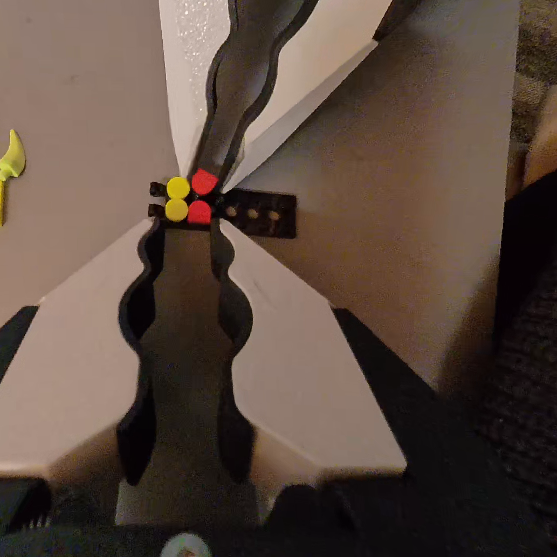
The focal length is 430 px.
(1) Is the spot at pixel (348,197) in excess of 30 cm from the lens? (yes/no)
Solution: No.
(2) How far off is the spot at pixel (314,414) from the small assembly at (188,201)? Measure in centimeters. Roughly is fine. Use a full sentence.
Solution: The distance of the small assembly at (188,201) from the spot at pixel (314,414) is about 10 cm.
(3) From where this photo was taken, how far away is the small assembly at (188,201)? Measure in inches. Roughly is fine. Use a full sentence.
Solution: The depth of the small assembly at (188,201) is 6 in.
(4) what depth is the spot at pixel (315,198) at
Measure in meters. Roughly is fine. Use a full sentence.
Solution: In this image, the depth of the spot at pixel (315,198) is roughly 0.17 m.
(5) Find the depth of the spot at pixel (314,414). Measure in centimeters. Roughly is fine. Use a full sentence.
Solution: From where the picture was taken, the spot at pixel (314,414) is about 8 cm away.
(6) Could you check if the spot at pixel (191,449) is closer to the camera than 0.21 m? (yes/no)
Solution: Yes.
